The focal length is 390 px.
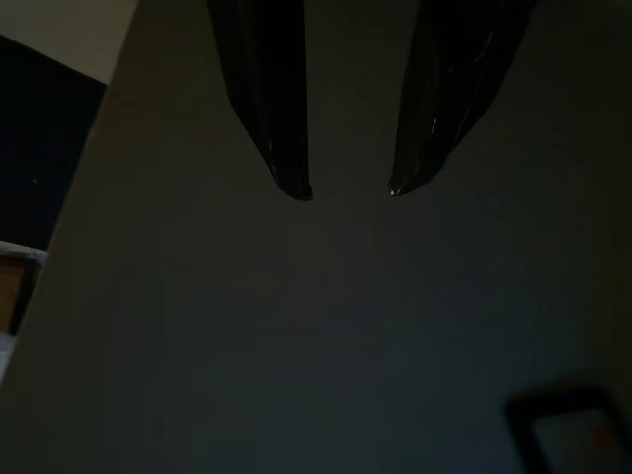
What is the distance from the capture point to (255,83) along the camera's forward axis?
70 millimetres

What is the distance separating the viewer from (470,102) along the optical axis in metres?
0.073

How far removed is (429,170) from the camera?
0.295 ft
